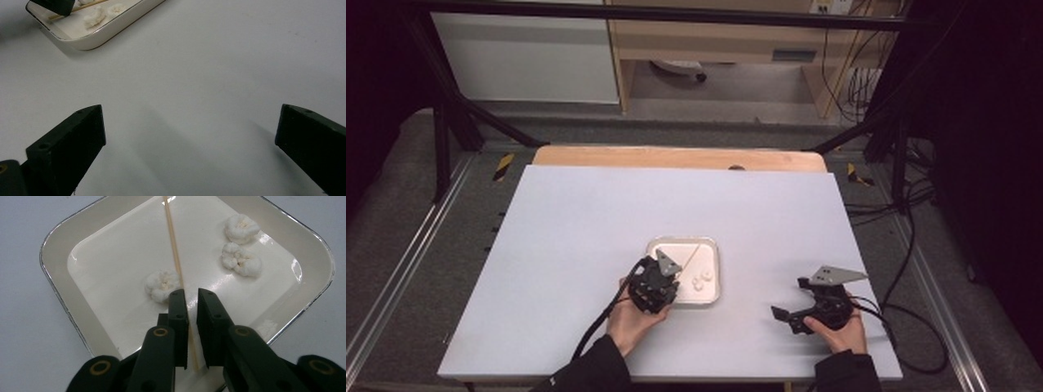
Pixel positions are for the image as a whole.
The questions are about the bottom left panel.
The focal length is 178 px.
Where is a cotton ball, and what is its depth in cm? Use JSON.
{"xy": [161, 285], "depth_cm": 11.5}
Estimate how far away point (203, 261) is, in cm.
12.9
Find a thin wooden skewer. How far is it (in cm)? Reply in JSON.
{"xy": [174, 245], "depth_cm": 13.6}
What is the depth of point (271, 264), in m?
0.12
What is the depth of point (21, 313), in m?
0.12
